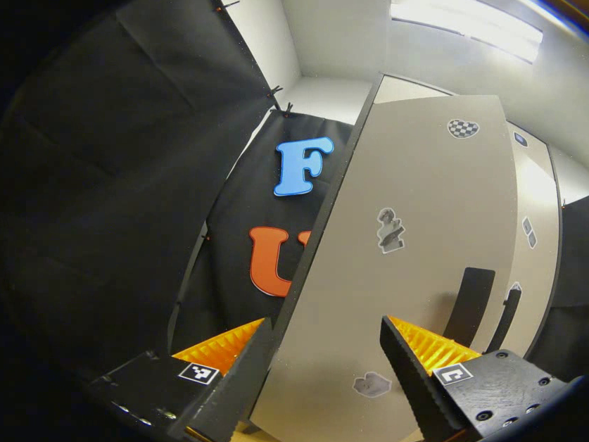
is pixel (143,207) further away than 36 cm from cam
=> yes
